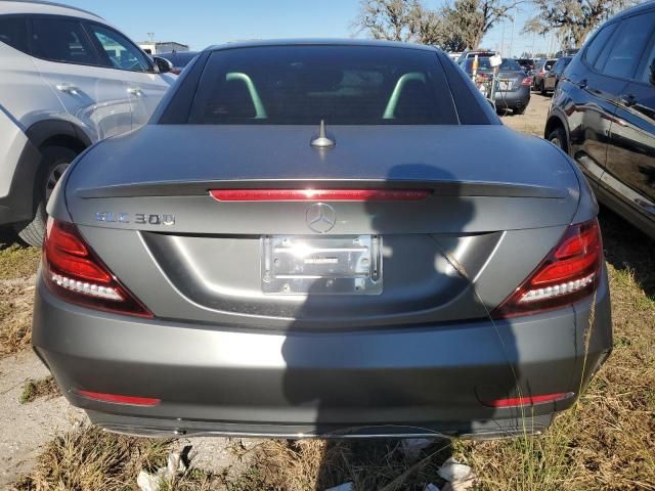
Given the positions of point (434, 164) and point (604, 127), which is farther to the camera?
point (604, 127)

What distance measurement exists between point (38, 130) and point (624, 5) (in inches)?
1785

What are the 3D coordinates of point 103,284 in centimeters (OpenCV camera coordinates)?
(-63, 11, 150)

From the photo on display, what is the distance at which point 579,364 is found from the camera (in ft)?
5.04

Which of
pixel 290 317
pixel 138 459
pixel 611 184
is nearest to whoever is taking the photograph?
pixel 290 317

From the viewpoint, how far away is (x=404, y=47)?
2.69 m

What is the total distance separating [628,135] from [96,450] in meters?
3.43

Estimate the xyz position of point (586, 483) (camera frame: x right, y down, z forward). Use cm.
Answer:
(89, 82, 182)

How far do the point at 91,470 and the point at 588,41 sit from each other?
211 inches

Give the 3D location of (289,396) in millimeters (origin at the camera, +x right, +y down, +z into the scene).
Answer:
(-107, 421, 1486)

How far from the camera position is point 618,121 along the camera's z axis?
11.7ft

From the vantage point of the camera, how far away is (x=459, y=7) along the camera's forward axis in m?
51.1

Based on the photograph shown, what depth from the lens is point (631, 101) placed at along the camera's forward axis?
135 inches

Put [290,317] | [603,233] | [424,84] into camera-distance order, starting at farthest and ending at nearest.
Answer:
[603,233] → [424,84] → [290,317]

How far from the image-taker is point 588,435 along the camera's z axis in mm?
2070

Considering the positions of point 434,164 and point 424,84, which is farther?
point 424,84

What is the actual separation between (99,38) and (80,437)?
13.8ft

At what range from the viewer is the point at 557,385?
1542 millimetres

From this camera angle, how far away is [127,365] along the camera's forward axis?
148 centimetres

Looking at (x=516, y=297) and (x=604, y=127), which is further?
(x=604, y=127)

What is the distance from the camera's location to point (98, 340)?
1486 millimetres

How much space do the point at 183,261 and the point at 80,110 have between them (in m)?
3.39

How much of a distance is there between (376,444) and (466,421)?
611mm
